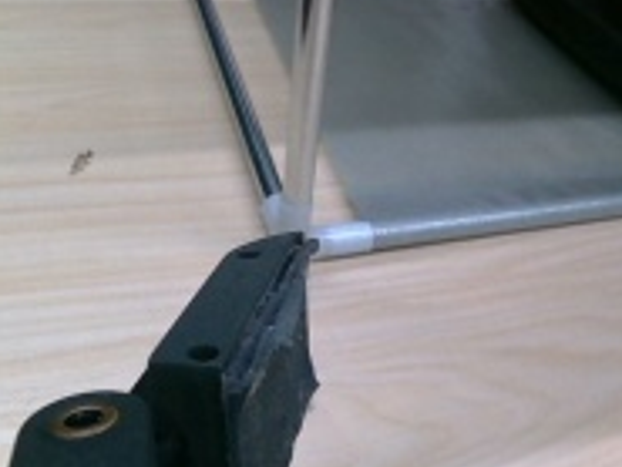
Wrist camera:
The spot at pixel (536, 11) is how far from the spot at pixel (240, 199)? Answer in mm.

232 mm.

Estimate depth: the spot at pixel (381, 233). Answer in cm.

26.8 cm.

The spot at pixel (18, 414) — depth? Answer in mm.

216 mm.

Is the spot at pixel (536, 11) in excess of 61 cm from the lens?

No.

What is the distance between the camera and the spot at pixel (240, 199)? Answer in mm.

290 mm.

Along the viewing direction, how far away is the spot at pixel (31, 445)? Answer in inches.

2.7 in.

